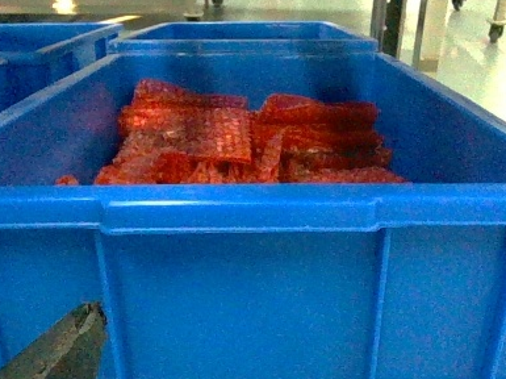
Q: from the fingertips, is the blue bin under 8.4 centimetres away
True or false?
A: False.
